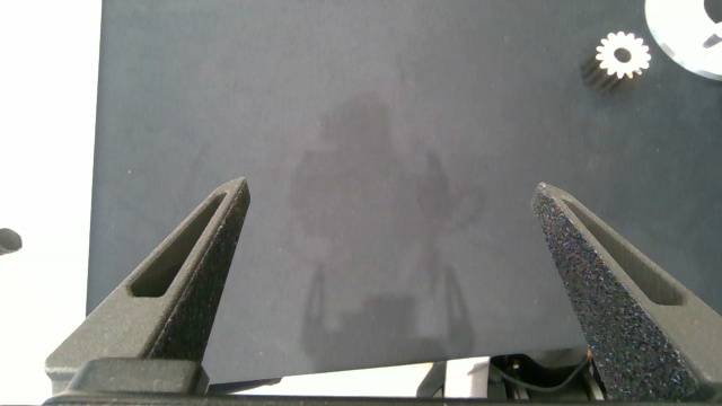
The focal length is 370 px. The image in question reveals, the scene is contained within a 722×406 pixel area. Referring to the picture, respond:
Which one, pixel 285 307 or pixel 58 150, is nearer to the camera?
pixel 285 307

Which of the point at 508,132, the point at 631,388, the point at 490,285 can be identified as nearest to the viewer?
the point at 631,388

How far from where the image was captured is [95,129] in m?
0.346

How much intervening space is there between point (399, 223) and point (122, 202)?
0.251 meters

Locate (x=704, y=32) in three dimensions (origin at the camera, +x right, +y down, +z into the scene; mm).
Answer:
(304, -151, 322)

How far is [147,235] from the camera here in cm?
32.2

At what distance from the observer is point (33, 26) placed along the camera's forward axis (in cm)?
37.2

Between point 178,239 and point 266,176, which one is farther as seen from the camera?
point 266,176

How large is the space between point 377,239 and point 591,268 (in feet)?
0.739

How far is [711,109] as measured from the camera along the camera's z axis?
0.317 meters

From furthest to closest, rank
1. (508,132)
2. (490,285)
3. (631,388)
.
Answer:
(508,132), (490,285), (631,388)

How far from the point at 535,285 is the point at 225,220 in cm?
27.4

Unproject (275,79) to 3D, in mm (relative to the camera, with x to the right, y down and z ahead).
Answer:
(-80, -117, 346)

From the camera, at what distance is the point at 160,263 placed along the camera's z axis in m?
0.085

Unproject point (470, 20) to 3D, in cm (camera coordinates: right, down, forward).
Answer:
(10.5, -17.4, 34.8)

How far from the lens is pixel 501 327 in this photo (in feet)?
0.962

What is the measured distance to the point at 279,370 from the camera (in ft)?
0.968

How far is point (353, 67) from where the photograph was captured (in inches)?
13.57

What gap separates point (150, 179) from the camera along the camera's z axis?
33.2 cm

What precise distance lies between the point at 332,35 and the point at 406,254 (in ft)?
0.722

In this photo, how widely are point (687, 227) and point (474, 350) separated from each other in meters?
0.205

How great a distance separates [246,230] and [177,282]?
0.248 m

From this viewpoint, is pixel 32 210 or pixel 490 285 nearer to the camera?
pixel 490 285
